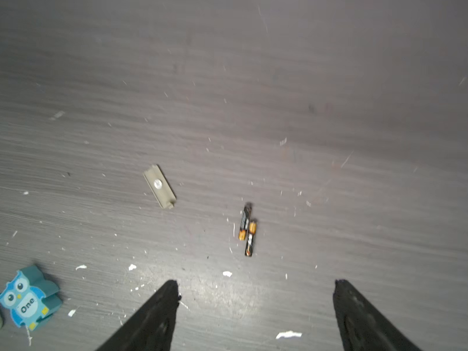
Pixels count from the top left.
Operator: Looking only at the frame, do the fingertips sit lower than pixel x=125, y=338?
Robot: No
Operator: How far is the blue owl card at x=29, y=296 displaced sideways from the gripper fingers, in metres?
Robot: 0.308 metres left
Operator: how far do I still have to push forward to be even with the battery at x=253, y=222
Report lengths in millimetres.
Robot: Around 153 millimetres
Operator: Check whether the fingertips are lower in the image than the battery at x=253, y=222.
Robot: Yes
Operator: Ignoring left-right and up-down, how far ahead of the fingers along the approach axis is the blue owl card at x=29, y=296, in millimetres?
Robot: Around 111 millimetres
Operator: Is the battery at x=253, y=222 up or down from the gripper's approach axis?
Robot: Down
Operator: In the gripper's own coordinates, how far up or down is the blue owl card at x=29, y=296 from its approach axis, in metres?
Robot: 0.168 metres down
